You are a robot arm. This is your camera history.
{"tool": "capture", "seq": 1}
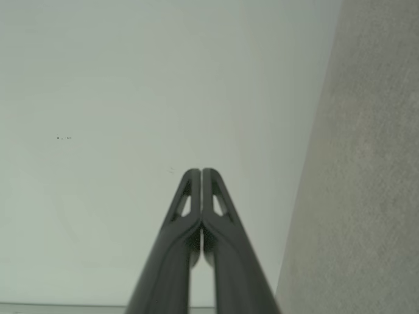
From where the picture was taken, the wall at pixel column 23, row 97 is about 22.2 in away.
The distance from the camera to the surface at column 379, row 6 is 9.2 in.
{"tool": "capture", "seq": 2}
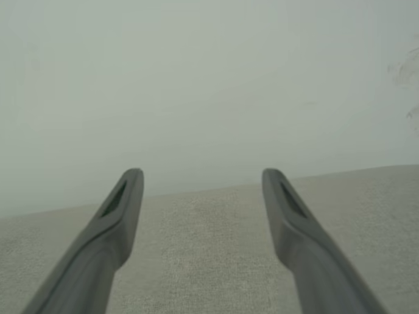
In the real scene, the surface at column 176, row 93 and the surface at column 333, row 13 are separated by 12.8 in, point to point.
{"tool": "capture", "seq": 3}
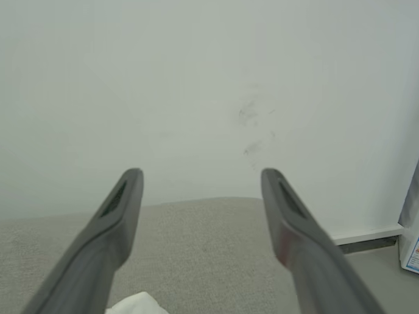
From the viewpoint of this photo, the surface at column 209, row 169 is 26.9 in away.
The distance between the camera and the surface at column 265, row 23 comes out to 23.6 in.
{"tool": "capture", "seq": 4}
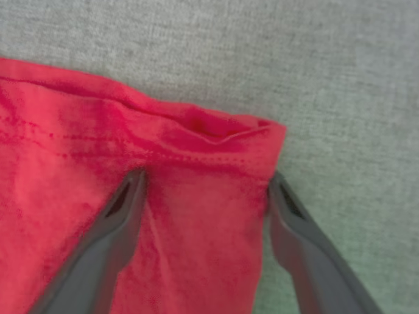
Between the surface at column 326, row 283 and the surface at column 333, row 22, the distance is 3.7 in.
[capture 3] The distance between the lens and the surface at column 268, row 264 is 14.5 in.
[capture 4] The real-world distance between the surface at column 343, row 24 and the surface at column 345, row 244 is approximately 3.3 in.
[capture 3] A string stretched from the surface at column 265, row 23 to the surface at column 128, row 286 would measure 21.1 in.
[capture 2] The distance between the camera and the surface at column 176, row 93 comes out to 24.1 in.
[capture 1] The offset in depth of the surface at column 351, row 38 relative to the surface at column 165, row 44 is -10.0 in.
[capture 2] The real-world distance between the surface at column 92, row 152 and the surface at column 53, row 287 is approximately 25.9 in.
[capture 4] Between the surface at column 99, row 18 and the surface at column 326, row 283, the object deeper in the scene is the surface at column 99, row 18.
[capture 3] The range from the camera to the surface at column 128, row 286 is 12.3 in.
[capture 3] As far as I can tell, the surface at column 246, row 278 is 13.4 in from the camera.
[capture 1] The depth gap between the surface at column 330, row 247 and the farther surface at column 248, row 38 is 8.6 in.
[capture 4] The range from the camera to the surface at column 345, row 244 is 4.3 in.
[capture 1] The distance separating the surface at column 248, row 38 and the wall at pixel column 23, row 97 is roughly 17.4 in.
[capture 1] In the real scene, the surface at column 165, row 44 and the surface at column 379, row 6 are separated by 15.0 in, point to point.
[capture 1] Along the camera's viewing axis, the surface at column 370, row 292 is 9.4 in out.
